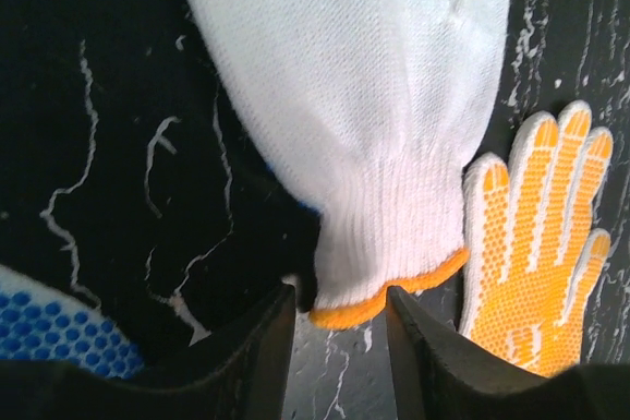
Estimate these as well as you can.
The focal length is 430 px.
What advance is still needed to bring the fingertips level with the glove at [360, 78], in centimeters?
4.0
